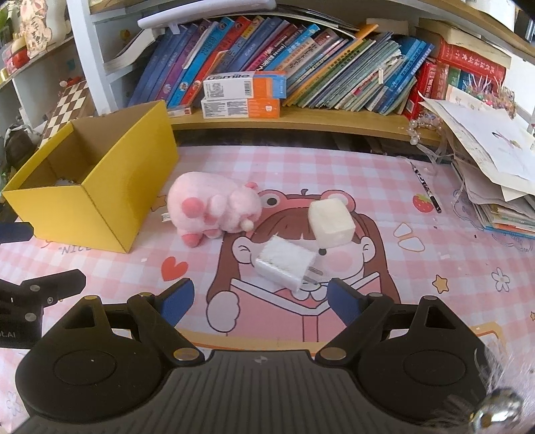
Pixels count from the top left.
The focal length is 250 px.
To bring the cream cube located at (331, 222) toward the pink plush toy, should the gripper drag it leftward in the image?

yes

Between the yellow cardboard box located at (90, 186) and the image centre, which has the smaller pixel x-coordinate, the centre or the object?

the object

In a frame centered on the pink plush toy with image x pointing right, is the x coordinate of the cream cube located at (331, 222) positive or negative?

positive

